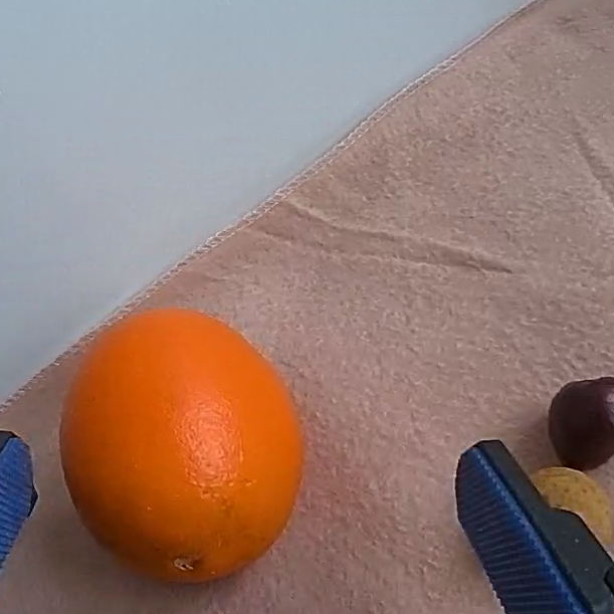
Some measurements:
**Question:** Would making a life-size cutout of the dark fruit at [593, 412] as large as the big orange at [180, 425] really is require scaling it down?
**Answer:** no

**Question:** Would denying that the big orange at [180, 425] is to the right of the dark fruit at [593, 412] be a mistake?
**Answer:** no

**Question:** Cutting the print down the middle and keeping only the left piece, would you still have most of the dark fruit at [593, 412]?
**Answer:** no

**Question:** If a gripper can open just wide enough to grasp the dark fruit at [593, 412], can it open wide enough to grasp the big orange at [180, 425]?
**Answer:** no

